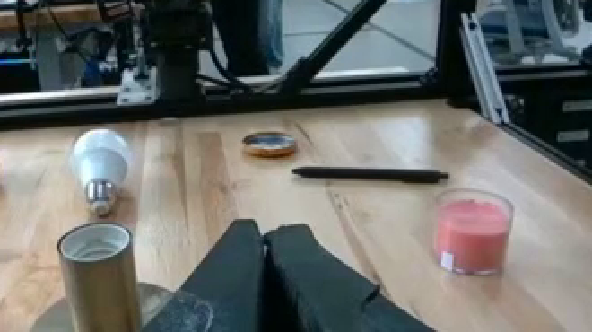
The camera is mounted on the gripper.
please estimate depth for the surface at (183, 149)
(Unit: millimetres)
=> 635
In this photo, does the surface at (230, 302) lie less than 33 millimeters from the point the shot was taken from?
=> no
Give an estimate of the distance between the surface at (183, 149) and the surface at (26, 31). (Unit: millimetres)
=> 1703
